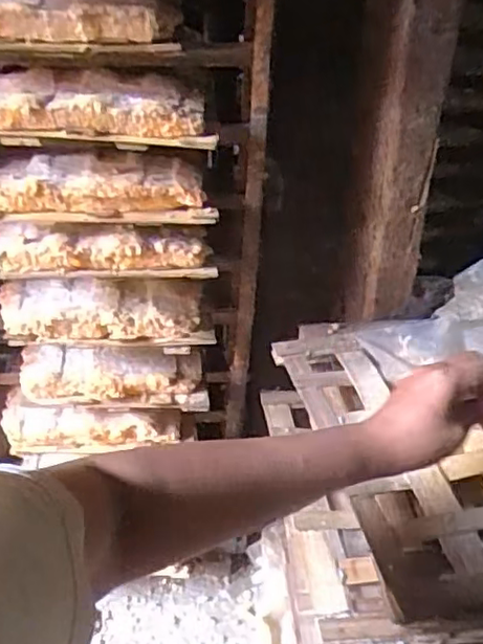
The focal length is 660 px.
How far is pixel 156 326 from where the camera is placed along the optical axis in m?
0.710

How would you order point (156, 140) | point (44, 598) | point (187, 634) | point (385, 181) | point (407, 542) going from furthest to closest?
1. point (187, 634)
2. point (385, 181)
3. point (156, 140)
4. point (407, 542)
5. point (44, 598)

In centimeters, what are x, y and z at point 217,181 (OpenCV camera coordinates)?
(-2.6, -14.8, 70.6)

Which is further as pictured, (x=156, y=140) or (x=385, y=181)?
(x=385, y=181)

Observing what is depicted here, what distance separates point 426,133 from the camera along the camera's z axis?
721mm

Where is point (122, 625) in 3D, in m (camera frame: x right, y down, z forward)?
(-0.177, 0.450, 0.934)

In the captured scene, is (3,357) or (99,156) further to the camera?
(3,357)

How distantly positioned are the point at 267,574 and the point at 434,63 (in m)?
0.701

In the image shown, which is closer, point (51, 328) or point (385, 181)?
point (51, 328)

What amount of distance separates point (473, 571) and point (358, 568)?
0.162 meters

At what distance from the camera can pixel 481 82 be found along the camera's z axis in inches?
55.94

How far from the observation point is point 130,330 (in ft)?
2.323

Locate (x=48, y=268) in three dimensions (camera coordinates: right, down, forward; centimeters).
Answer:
(-19.4, -5.3, 65.2)

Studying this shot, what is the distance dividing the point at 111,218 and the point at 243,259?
159 millimetres

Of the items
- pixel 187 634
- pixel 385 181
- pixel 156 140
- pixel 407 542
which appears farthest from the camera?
pixel 187 634

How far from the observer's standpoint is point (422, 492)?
23.00 inches

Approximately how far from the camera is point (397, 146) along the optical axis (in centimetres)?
74.1

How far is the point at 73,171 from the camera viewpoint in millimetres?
659

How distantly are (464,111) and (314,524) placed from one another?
105.7cm

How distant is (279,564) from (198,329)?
1.403 ft

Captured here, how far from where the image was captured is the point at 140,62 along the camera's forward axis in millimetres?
611

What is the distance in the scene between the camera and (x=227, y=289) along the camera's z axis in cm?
76.2

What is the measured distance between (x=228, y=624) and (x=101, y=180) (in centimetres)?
67.7
